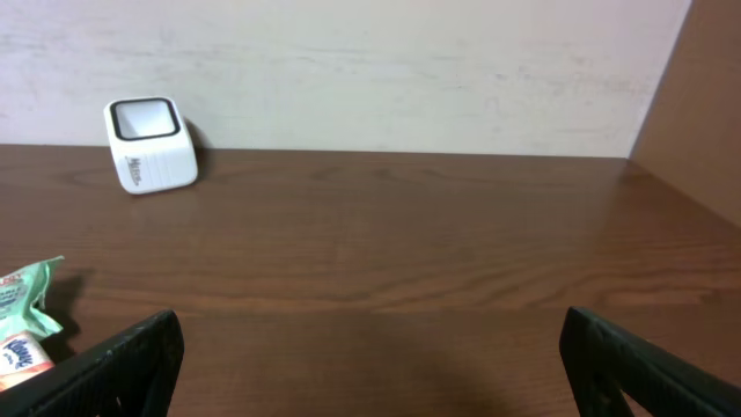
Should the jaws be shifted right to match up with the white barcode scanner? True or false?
False
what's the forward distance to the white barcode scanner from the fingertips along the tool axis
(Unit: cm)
Approx. 35.1 centimetres
